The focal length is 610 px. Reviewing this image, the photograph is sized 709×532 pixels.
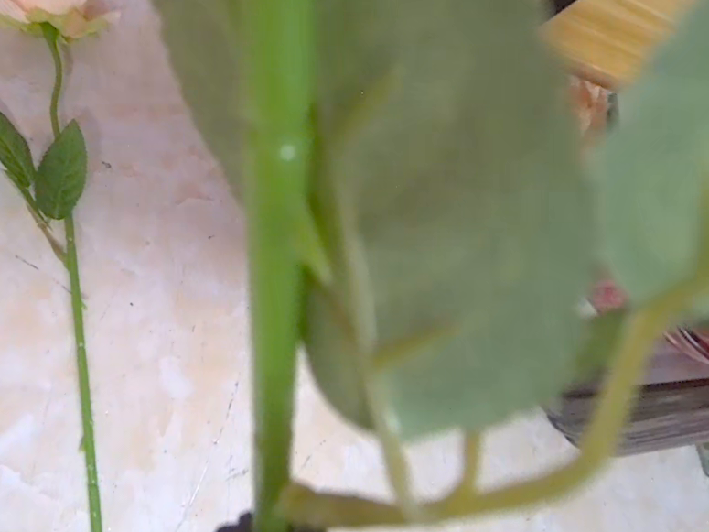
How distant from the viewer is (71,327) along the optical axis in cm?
33.5

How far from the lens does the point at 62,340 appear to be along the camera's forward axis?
33.1 cm

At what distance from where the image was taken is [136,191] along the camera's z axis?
0.370m

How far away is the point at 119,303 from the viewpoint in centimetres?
35.1

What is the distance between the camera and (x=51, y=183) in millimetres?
331

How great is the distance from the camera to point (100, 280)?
1.142 feet

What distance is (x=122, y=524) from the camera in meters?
0.331

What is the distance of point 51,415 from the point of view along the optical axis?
0.321m

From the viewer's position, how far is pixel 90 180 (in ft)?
1.166

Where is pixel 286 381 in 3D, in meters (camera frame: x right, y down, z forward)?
(-0.008, 0.012, 0.072)
